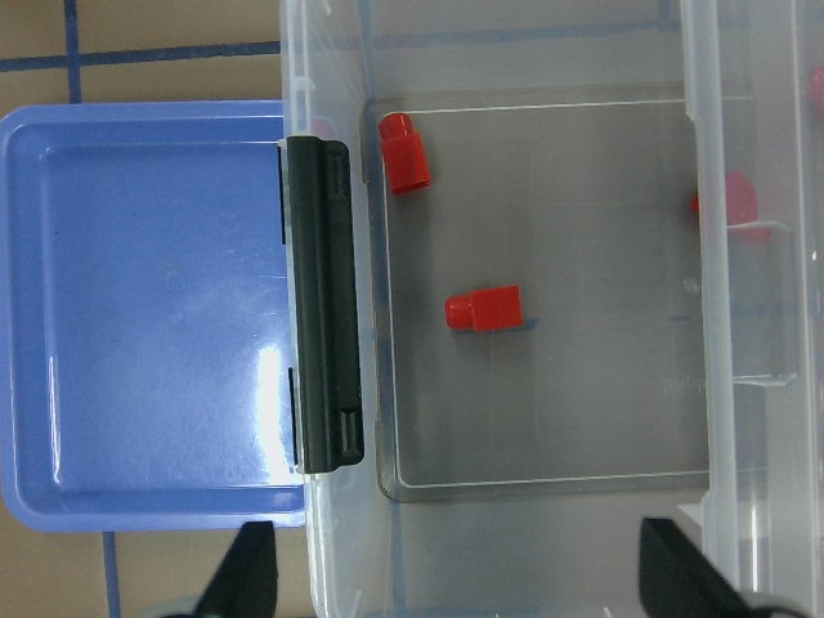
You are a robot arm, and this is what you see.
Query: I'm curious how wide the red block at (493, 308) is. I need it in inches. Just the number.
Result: 1.2
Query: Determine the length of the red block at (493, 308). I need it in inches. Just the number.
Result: 2.3
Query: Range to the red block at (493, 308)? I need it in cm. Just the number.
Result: 45.5
